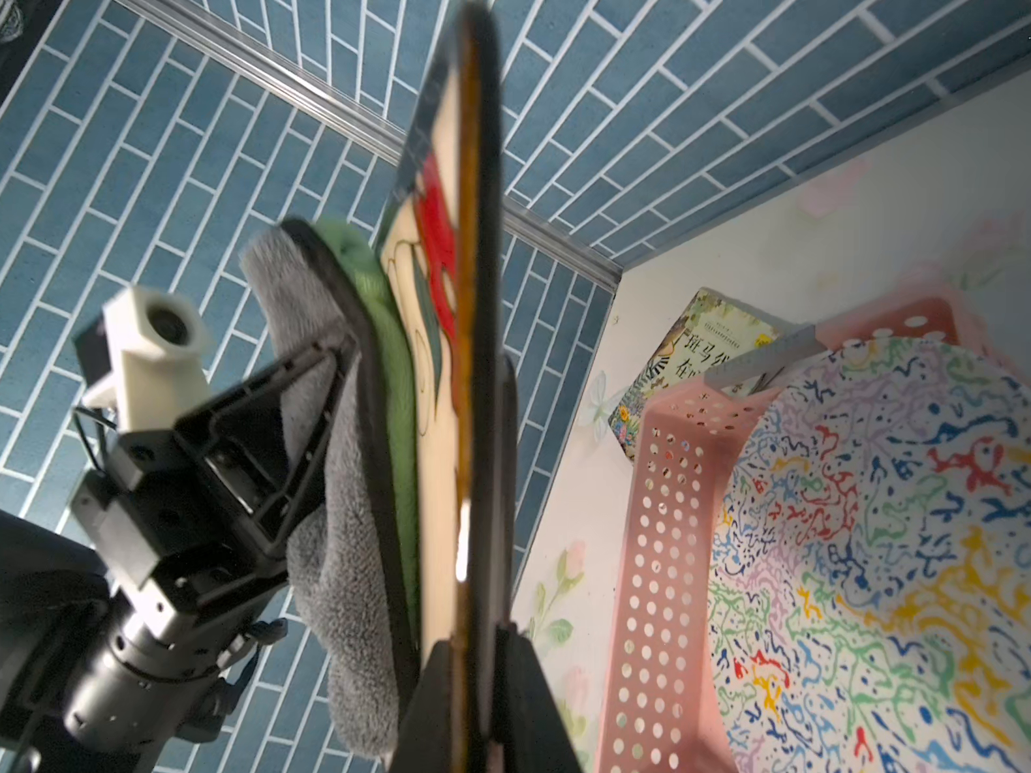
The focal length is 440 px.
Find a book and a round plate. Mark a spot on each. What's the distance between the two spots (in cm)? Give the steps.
Book: at (716, 330), depth ~ 46.5 cm
Round plate: at (899, 585), depth ~ 19.2 cm
Offset in the image plane ~ 16.5 cm
Depth offset = 46.5 - 19.2 = 27.3 cm
Total distance = sqrt(offset in the image plane**2 + depth offset**2) = sqrt(16.5**2 + 27.3**2) = 31.9 cm
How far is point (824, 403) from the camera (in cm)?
26.3
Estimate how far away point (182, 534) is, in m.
0.143
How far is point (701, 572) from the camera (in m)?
0.358
